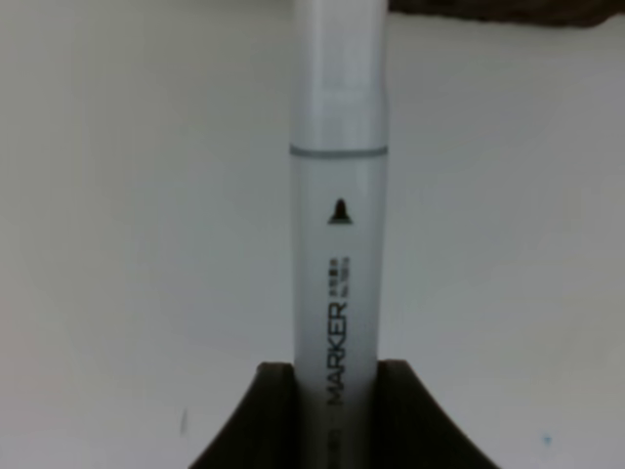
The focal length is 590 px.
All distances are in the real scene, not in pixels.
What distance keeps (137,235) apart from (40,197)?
0.045 metres

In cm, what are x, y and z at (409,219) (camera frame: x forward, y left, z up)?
(30.1, -5.0, 0.6)

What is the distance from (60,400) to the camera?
273mm

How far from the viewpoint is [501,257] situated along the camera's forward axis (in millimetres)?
310

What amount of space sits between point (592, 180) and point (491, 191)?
5.7cm

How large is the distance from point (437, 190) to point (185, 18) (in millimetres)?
149

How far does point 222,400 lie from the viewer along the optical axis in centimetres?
28.3

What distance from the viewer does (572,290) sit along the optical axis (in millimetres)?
317

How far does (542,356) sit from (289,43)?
0.675 ft

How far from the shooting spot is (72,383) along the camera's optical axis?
0.897 feet

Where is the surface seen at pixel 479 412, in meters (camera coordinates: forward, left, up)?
(0.306, -0.085, -0.093)

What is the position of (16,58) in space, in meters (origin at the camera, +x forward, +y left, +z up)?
(0.270, 0.133, 0.078)

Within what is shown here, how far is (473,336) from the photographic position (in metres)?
0.306

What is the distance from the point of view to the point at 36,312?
27.1 centimetres

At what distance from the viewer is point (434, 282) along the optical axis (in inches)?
11.94

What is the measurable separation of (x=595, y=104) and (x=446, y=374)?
0.163 m

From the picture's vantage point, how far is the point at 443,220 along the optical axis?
305 mm

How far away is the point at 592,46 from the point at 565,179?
0.072 metres
